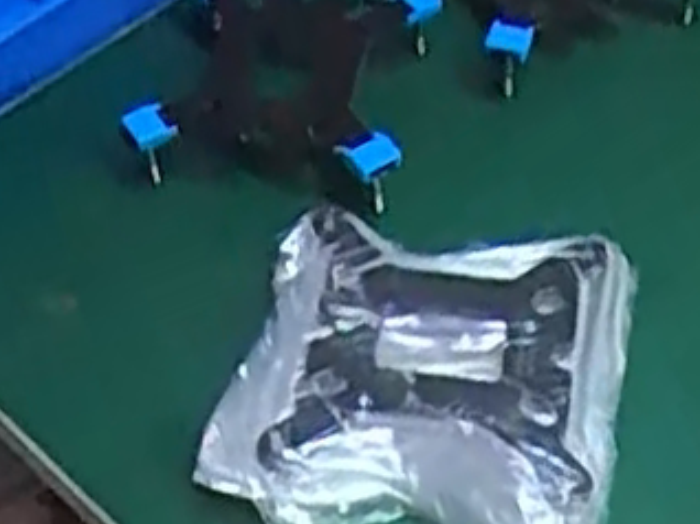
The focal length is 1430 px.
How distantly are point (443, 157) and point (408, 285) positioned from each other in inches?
4.68

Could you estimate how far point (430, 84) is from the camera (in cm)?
50.8

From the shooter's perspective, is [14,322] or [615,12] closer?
[14,322]

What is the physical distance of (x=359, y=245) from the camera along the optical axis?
41.8 cm

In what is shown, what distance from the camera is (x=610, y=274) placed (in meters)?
0.417

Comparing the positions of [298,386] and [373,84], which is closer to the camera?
[298,386]

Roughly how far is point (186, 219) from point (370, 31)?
0.092 metres

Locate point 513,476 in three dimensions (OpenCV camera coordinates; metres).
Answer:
(0.042, 0.055, 0.370)

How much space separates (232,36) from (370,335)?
157 mm

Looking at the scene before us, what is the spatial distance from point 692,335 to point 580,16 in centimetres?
12.8

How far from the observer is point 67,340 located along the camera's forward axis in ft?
1.445

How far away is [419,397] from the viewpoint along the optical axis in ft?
1.269

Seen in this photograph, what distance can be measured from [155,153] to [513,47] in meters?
0.124

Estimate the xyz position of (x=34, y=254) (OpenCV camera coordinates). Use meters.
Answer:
(-0.099, -0.002, 0.451)

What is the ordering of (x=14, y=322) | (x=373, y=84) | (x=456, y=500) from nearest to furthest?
(x=456, y=500)
(x=14, y=322)
(x=373, y=84)

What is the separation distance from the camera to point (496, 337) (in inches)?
15.79

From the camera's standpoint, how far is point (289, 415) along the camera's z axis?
386mm

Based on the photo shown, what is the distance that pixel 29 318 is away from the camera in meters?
0.435

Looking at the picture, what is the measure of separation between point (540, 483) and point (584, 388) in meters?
0.037

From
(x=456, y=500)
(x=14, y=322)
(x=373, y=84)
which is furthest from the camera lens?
(x=373, y=84)

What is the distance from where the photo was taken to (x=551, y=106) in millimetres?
525

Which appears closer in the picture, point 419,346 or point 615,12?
point 419,346

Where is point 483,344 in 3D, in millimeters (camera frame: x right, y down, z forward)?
(37, 23, 401)
